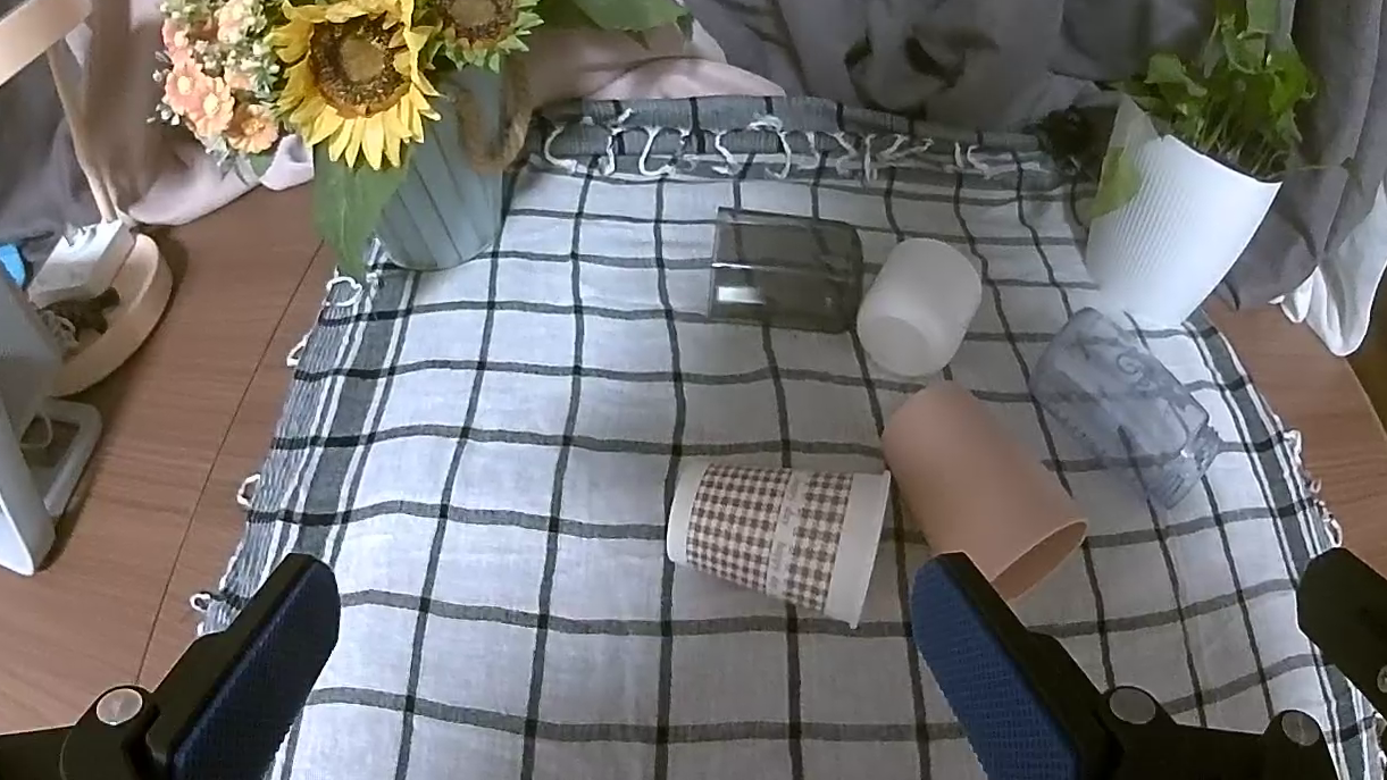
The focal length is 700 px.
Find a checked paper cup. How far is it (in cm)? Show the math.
Position in the image: (787, 535)
Endpoints: (759, 590), (789, 470)
Apparent size = √((789 - 759)² + (590 - 470)²) = 124 px
True size ≈ 5.5 cm
Depth = focal length · true size / apparent size = 700 · 5.5 / 124 = 31.0 cm
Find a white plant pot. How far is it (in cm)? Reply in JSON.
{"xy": [1166, 249], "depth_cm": 37.9}
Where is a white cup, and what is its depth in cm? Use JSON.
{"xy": [919, 304], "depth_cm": 37.3}
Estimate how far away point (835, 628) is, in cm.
30.9
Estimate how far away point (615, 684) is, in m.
0.298
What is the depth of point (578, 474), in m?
0.374
